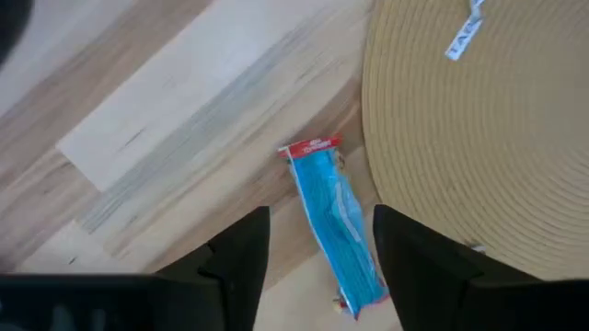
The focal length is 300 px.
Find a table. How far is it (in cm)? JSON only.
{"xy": [167, 138], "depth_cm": 20.1}
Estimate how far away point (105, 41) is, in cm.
18.7
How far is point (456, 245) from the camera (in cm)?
7.4
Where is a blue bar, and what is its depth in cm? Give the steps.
Pixel: (333, 218)
Opposite edges: (307, 140), (372, 303)
Size in pixels = √((372 - 307)² + (303 - 140)²) = 175 px
Actual size ≈ 11.7 cm
Distance = focal length · actual size / size in pixels = 300 · 11.7 / 175 = 20.1 cm
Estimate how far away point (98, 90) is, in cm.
19.3
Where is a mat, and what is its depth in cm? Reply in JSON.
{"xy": [479, 138], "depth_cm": 20.9}
